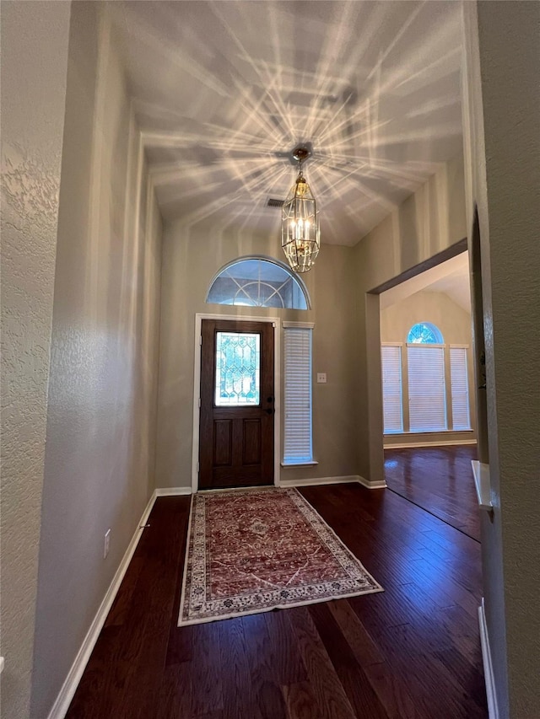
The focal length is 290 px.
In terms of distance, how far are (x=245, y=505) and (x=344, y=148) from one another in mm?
3381

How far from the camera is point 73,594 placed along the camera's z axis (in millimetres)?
1179

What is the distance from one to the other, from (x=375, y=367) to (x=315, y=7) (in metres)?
3.07

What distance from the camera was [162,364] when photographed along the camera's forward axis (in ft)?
11.1

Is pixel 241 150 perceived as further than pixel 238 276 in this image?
No

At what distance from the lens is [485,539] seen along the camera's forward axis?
4.42 ft

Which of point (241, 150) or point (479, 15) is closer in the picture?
point (479, 15)

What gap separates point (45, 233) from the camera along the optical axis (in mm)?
750

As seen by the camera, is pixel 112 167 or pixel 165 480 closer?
pixel 112 167

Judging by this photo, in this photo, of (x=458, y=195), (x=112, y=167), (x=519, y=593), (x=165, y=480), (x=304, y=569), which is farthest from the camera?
(x=165, y=480)

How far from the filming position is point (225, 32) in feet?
5.07

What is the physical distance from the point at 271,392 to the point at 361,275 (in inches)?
76.3

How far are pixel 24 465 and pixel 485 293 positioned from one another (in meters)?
1.34

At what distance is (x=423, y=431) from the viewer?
5.99 meters

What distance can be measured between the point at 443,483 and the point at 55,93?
4.69 m

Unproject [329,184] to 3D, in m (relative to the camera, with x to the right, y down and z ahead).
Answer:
(0.56, -1.66, 2.74)

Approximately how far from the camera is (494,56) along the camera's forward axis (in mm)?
792

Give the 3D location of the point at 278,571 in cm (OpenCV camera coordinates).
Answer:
(5, 142, 195)

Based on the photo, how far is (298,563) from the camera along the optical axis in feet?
6.63

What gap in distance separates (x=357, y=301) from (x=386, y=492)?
241cm

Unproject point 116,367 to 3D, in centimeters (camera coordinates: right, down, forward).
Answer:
(-94, 5, 177)

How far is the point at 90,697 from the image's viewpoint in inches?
45.0

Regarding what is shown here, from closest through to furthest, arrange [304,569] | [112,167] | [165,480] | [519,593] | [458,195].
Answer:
[519,593] < [112,167] < [304,569] < [458,195] < [165,480]
